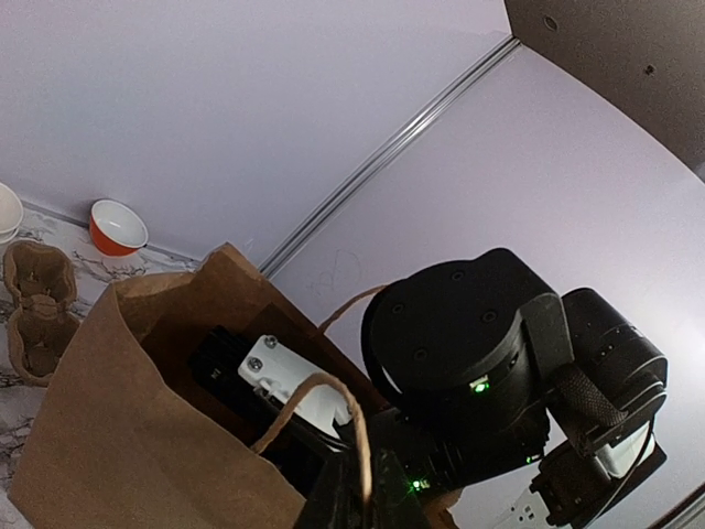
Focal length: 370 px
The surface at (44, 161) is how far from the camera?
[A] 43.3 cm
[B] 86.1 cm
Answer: [A]
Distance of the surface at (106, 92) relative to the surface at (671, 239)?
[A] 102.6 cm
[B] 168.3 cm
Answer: [A]
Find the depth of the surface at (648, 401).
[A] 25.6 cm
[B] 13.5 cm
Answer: [B]
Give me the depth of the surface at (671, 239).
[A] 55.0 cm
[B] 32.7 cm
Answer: [A]
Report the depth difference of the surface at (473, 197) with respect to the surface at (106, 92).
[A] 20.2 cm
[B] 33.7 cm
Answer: [B]
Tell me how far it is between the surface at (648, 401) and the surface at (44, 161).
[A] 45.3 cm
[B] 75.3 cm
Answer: [B]
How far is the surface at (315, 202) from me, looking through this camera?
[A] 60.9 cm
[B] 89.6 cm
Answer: [B]
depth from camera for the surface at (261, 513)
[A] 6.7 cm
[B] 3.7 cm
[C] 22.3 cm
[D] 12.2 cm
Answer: [D]
